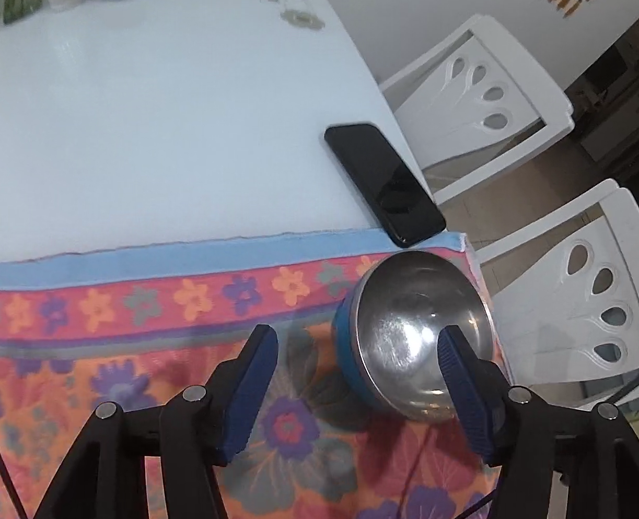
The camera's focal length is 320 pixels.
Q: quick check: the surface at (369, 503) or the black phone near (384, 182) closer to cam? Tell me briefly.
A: The surface at (369, 503), by the look of it.
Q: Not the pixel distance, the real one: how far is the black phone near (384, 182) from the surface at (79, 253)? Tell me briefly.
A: Approximately 29.4 cm.
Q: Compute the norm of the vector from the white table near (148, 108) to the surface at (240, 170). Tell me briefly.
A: Close to 13.1 cm.
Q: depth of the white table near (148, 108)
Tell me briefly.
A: Roughly 27.6 cm from the viewpoint.
